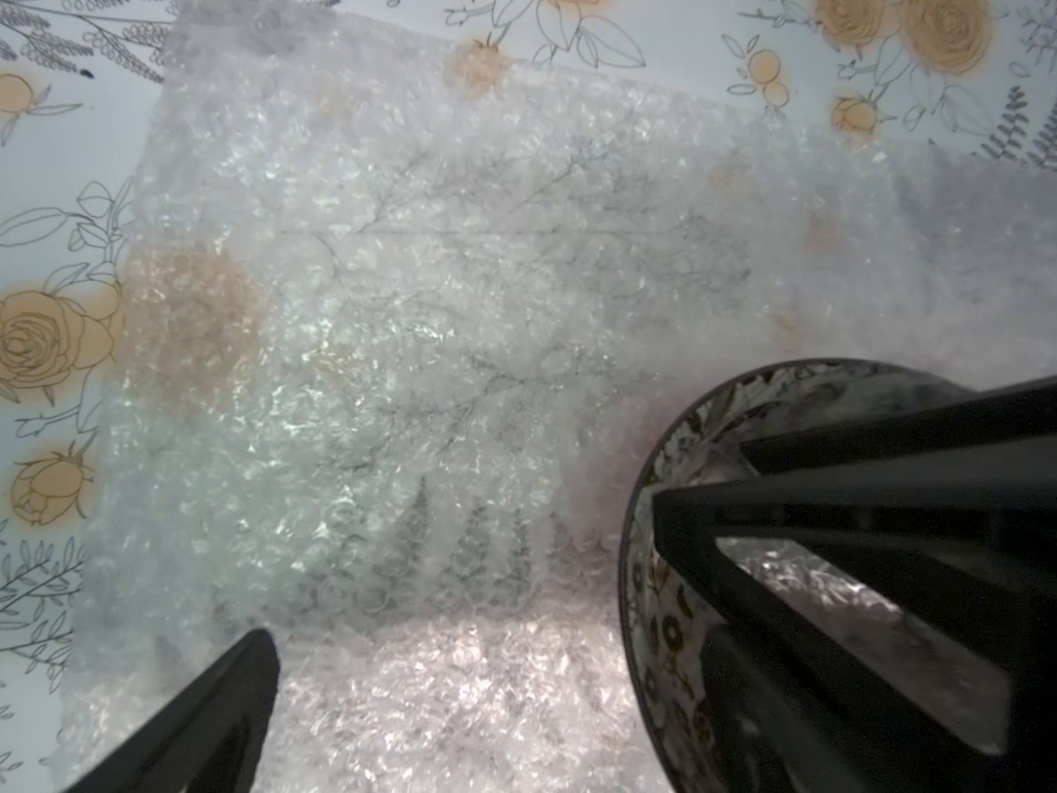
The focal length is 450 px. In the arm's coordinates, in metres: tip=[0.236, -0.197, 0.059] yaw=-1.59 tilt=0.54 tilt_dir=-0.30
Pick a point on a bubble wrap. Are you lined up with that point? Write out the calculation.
Bubble wrap: pixel (466, 254)
Going straight down, the gripper lands at: (460, 573)
Gap right in the picture ≈ 0.002 m
Gap up in the picture ≈ 0.094 m
Picture right, in the arm's axes = (cos(yaw), sin(yaw)) = (cos(-1.59), sin(-1.59)) = (-0.019, -1.000)
Picture up, in the arm's axes = (-sin(yaw), cos(yaw)) = (1.000, -0.019)
Move = gap right × picture right + gap up × picture up = 0.002 × (-0.019, -1.000) + 0.094 × (1.000, -0.019) = (0.094, -0.004) m
New position = tip + move = (0.236, -0.197) + (0.094, -0.004) = (0.330, -0.201) m
Length of the move = √(0.094² + (-0.004)²) = 0.094 m
Lined up (within 0.02 m)? 0.094 ≥ 0.02, so no
